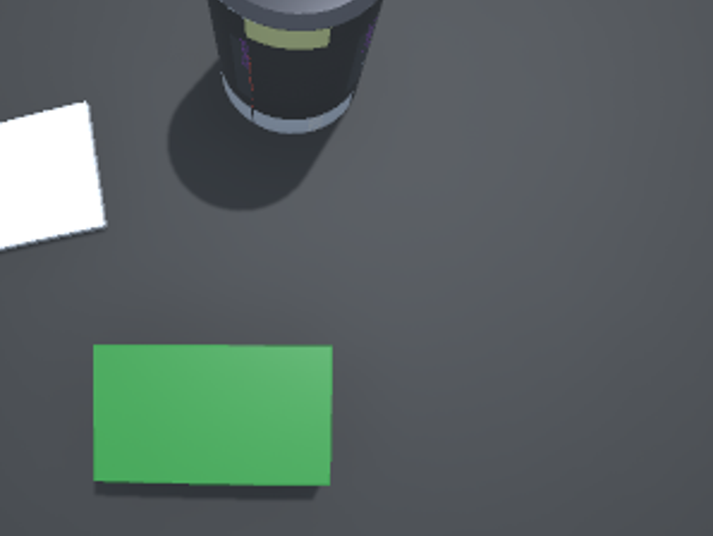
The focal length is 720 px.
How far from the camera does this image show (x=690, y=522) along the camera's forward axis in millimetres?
347

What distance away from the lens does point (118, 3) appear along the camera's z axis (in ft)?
1.132

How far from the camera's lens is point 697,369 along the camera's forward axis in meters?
0.357

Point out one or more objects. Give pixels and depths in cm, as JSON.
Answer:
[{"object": "tile", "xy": [34, 178], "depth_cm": 32.3}, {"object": "block", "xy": [214, 415], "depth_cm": 29.5}]

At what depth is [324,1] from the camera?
22.7cm

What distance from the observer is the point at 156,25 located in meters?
0.346

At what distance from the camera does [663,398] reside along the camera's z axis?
35.2 cm

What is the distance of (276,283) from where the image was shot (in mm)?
336
